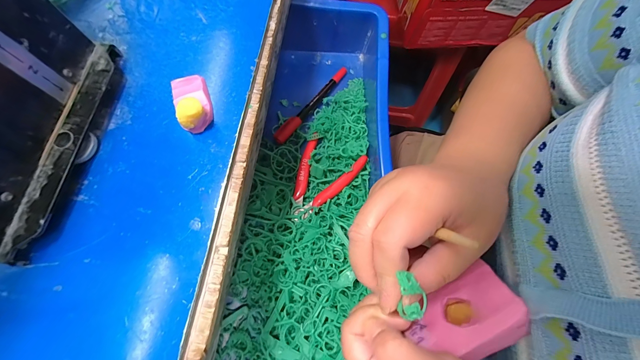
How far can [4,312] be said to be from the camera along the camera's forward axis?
165 mm

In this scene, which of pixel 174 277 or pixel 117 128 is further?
pixel 117 128

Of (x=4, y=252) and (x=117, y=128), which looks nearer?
(x=4, y=252)

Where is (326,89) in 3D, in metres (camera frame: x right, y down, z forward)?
(0.009, -0.119, 0.361)

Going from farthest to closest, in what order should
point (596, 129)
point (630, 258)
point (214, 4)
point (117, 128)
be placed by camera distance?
point (214, 4) → point (117, 128) → point (596, 129) → point (630, 258)

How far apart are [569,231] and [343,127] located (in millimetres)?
244

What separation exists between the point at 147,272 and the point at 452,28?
60.2 centimetres

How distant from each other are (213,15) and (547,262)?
0.982 feet

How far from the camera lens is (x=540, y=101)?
9.22 inches

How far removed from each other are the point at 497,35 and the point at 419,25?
0.169 meters

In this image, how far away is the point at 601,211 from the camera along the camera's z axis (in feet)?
0.494

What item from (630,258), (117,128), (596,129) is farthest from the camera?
(117,128)

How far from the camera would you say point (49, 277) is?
17.1 centimetres

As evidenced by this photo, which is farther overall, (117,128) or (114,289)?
(117,128)

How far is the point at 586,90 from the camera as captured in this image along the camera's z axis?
0.706ft

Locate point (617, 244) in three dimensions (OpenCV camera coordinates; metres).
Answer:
(0.157, 0.034, 0.145)

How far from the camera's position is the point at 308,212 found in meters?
0.313

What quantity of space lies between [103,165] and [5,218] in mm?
56

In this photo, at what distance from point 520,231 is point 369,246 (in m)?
0.119

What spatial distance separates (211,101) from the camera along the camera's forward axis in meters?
0.203

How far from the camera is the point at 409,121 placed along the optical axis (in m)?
0.890

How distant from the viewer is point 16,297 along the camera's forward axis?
0.550 ft

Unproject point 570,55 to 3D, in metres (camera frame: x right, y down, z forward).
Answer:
(0.199, -0.099, 0.218)
